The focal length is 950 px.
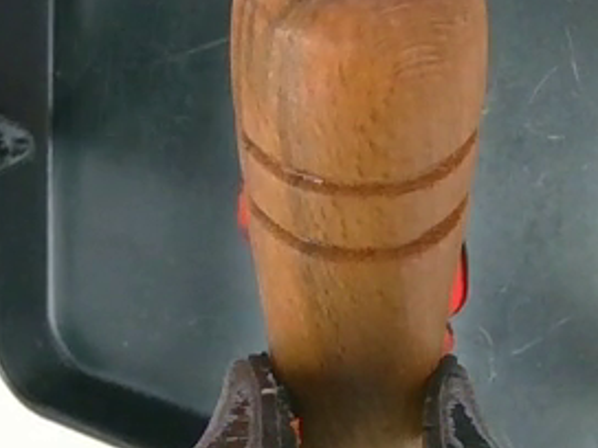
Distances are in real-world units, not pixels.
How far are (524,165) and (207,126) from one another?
0.430ft

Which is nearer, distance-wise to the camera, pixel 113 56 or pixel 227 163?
pixel 227 163

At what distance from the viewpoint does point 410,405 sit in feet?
0.387

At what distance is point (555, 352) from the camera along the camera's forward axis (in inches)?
12.11

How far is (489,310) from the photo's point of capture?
1.048 ft

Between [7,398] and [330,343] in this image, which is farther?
[7,398]

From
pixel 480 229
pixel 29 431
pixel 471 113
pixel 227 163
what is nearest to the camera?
pixel 471 113

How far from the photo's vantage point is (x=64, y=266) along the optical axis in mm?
435

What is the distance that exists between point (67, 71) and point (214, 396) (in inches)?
5.94

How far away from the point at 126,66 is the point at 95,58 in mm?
18

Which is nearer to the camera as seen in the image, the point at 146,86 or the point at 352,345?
the point at 352,345

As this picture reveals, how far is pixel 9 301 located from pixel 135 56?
0.136 meters

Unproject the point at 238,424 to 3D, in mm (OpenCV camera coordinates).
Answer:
(-7, 23, 110)

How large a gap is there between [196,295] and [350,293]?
286 mm

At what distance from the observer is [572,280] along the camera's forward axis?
0.301 metres

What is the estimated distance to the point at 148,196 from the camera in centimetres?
40.0

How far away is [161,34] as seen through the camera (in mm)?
383

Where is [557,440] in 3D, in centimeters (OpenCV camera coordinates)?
(8.7, 7.3, 31.2)

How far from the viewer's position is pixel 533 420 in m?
0.316

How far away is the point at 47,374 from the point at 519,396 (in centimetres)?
22.7

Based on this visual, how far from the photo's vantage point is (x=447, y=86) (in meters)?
0.095

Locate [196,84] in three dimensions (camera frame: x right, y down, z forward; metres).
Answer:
(-0.039, -0.054, 0.377)

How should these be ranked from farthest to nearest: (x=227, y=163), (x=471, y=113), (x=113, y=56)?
1. (x=113, y=56)
2. (x=227, y=163)
3. (x=471, y=113)
